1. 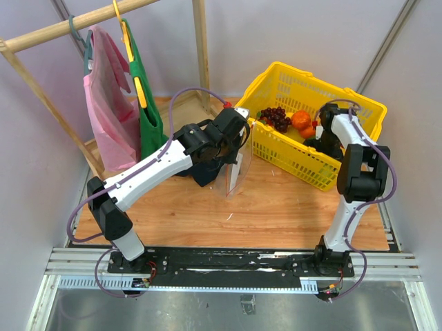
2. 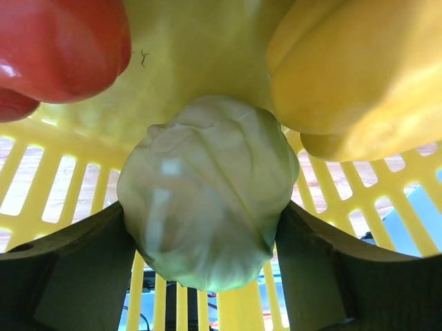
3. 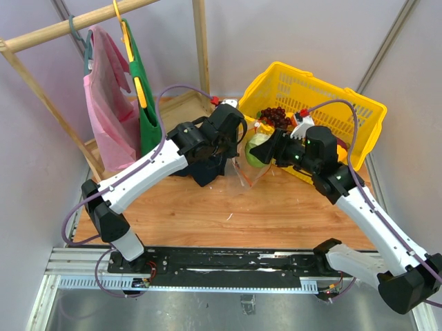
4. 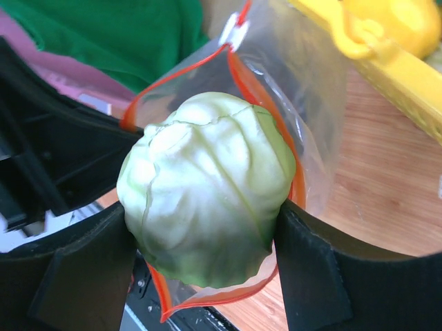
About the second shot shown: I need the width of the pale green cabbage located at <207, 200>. It's about 70 mm across.
